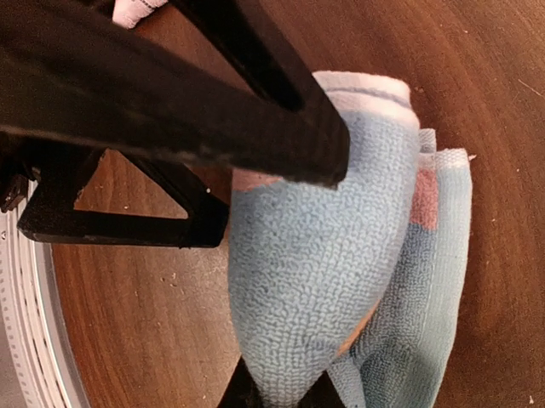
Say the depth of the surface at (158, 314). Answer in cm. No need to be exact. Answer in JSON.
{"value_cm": 14}
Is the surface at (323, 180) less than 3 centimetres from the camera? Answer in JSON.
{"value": false}
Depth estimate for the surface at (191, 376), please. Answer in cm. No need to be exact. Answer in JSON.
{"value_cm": 13}
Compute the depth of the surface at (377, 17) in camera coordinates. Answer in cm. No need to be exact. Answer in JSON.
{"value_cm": 13}
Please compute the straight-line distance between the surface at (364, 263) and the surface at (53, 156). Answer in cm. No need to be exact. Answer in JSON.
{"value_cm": 11}
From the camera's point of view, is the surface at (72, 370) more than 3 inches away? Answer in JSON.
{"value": true}
